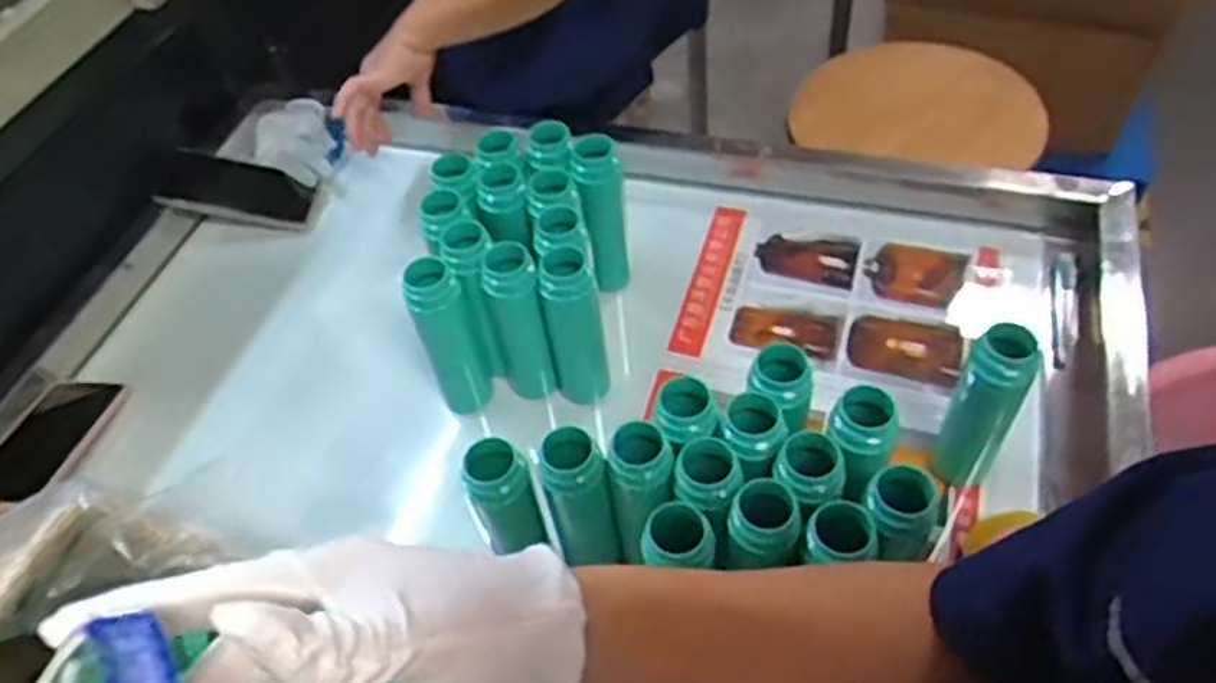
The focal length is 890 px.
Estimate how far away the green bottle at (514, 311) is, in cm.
80.0
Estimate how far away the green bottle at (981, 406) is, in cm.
68.8
